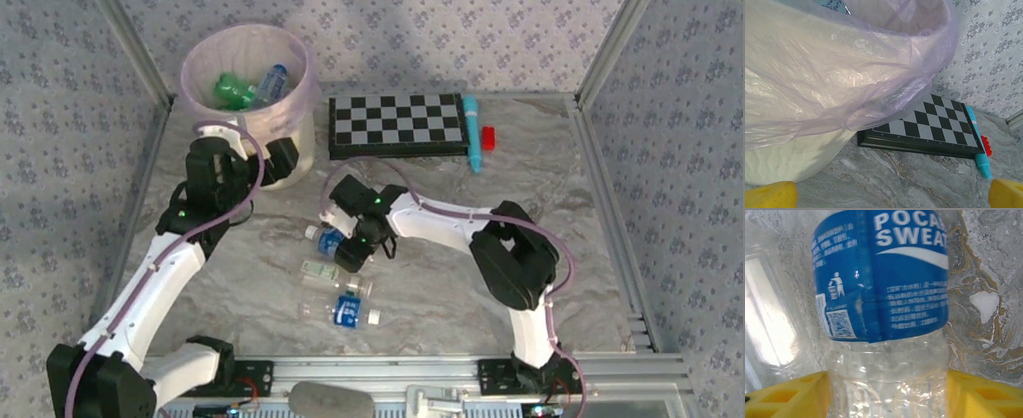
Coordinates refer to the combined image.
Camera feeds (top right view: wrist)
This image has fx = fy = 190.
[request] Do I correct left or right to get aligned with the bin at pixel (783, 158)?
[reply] Left.
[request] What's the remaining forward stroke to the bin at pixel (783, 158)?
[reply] Around 0.092 m.
